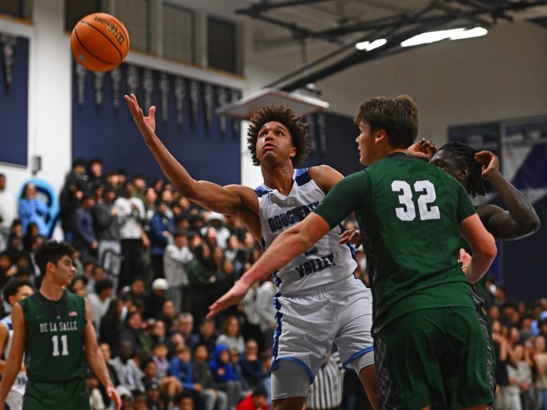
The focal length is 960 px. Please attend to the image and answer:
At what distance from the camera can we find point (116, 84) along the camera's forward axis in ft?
72.5

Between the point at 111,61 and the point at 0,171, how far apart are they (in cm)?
1238

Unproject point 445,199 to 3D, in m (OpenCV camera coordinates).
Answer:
(0.77, -0.02, 4.34)

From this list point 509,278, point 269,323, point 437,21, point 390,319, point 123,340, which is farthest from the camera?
point 509,278

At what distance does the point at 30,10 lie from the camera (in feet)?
67.0

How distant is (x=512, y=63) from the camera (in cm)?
3005

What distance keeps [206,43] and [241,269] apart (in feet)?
28.6

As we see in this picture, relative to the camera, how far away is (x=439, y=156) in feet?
17.7

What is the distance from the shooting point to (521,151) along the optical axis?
29302mm

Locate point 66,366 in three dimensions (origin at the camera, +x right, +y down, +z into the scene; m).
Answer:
(-1.60, 1.25, 7.43)

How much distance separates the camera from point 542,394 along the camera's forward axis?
1905cm

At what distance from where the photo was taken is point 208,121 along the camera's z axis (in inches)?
961

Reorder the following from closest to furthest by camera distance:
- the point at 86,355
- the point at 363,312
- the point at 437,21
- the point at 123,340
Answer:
the point at 363,312, the point at 86,355, the point at 123,340, the point at 437,21

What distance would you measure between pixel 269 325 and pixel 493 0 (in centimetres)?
1046

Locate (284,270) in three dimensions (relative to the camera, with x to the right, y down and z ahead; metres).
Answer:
(0.07, 0.41, 6.07)

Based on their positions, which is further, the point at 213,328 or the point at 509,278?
the point at 509,278

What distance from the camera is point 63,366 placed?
7.41m

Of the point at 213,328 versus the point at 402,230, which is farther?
the point at 213,328

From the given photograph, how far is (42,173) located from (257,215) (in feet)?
47.2

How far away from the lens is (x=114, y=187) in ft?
59.8

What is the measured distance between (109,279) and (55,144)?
6343 millimetres

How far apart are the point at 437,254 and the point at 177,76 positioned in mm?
19866

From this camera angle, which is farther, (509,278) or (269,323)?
(509,278)
